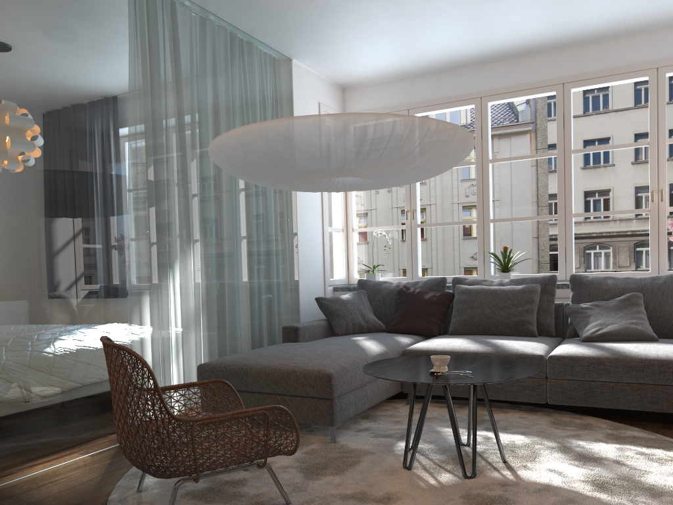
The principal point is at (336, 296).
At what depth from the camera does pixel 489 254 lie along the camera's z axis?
522cm

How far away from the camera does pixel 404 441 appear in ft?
10.5

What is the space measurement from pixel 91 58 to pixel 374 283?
9.29 ft

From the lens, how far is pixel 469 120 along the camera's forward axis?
199 ft

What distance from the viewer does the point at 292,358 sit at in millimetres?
3544

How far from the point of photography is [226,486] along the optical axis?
2589 millimetres

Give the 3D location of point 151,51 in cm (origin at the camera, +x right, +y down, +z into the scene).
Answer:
(-113, -150, 357)

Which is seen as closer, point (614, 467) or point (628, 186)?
point (614, 467)

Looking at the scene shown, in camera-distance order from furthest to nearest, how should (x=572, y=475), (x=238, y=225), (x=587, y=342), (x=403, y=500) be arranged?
(x=238, y=225)
(x=587, y=342)
(x=572, y=475)
(x=403, y=500)

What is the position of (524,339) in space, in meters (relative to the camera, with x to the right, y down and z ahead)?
(1.32, 0.30, 4.08)

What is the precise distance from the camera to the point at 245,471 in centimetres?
278

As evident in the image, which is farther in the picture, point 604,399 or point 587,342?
point 587,342

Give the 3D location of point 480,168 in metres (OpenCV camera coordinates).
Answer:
(1.30, -1.15, 5.22)

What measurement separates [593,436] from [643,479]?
671 millimetres

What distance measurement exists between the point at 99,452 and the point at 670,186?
57689mm

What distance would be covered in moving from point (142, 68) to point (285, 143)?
1421 mm

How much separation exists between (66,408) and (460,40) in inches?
155

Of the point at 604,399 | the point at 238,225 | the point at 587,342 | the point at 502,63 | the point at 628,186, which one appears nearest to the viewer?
the point at 604,399

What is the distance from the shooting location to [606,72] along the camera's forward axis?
4707mm

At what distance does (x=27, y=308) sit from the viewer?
2.84 meters

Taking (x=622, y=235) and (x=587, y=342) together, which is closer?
(x=587, y=342)

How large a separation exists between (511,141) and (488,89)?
57270mm

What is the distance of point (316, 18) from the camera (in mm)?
4211
